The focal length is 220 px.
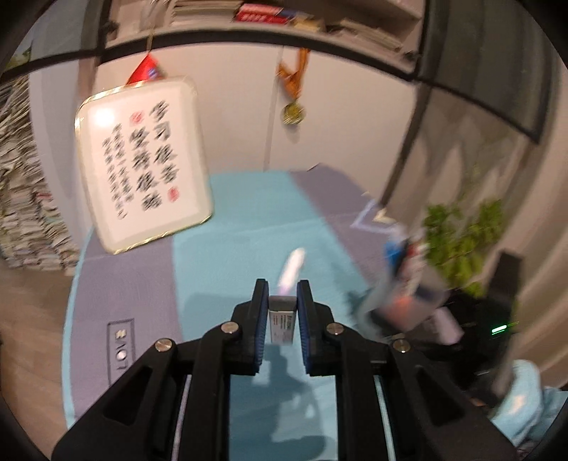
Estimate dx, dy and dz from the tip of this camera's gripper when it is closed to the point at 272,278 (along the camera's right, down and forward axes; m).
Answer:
(-0.016, 0.027, 0.151)

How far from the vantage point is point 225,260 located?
290mm

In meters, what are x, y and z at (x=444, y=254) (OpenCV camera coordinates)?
(0.503, 0.072, 0.551)

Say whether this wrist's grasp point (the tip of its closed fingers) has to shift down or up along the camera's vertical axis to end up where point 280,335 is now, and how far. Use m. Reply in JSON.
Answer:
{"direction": "down", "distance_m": 0.026}

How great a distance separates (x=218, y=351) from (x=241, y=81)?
603 millimetres

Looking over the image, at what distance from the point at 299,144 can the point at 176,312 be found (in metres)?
0.594

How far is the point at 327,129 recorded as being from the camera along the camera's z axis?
63.6 cm

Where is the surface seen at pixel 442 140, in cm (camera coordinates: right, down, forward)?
(62.0, -35.8, 63.6)

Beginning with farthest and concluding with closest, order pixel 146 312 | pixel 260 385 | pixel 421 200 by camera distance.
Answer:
pixel 421 200, pixel 146 312, pixel 260 385

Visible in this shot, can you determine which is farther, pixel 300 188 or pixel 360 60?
pixel 360 60

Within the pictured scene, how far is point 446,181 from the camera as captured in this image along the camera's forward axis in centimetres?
63.6

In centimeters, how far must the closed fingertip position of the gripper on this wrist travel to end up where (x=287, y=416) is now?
14.7

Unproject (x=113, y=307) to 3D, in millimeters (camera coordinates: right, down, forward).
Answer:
(-217, 97, 200)

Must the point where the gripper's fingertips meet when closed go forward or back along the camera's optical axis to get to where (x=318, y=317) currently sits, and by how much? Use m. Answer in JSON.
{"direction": "back", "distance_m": 0.045}

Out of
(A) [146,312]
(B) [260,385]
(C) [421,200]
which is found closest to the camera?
(B) [260,385]

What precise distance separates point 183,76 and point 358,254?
1.888ft

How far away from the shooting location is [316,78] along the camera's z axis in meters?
0.510

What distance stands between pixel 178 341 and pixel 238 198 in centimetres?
27.6

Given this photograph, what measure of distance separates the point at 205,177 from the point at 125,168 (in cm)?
12.9

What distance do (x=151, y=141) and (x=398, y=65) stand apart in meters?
0.798

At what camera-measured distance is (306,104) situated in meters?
0.561

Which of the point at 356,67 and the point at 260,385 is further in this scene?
the point at 356,67

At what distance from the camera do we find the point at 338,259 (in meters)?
0.322

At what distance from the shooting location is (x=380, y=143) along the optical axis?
719mm

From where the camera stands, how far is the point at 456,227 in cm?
60.3

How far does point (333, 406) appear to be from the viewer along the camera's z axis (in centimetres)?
16.5

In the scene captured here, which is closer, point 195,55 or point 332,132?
point 195,55
